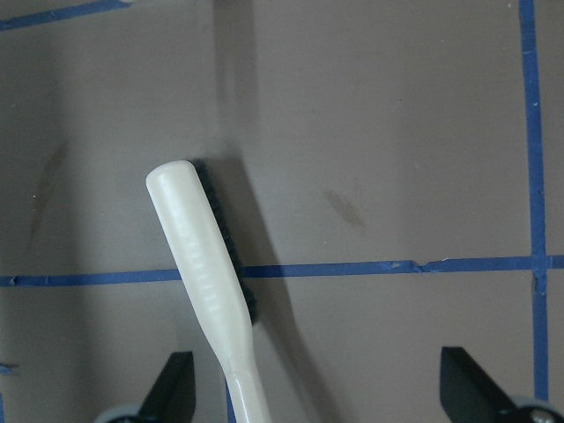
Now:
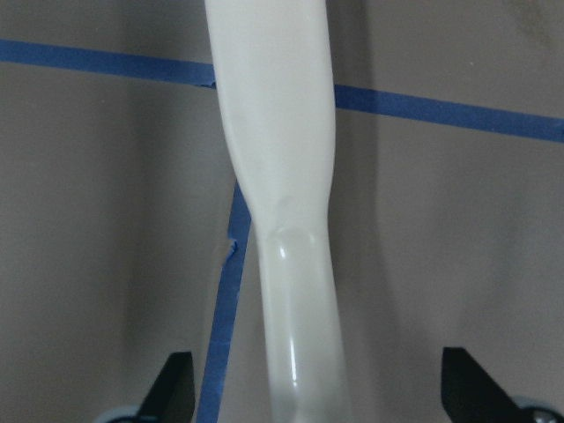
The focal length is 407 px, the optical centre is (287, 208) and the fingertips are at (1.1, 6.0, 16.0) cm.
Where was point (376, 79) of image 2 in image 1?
[279, 259]
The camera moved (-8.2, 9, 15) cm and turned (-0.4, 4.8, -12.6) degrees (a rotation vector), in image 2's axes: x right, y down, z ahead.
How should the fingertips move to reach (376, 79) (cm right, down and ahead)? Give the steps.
Same point in image 1: (279, 259)
Lens distortion: small
With the camera's turn undone = (279, 259) rotated by (0.4, -4.8, 12.6) degrees = (234, 250)
Parallax in y = 250 - 79 = 171 px
Pixels from centre = 250 - 208 = 42 px
Depth = (focal length · move down - pixels from centre · move ahead) / parallax = (407 · 9 - 42 · 15) / 171 = (3663 - 630) / 171 = 3033 / 171 = 17.7 cm
Right of the camera = (x - centre x) · depth / focal length = (376 - 287) · 17.7 / 407 = 3.9 cm
Down from the camera = (y - centre y) · depth / focal length = (79 - 208) · 17.7 / 407 = -5.6 cm
Offset = (right, down, depth) - fingertips = (3.9, -5.6, 17.7) - (1.1, 6.0, 16.0) = (2.8, -11.6, 1.7) cm
If I closed now, would that point be between the fingertips? no
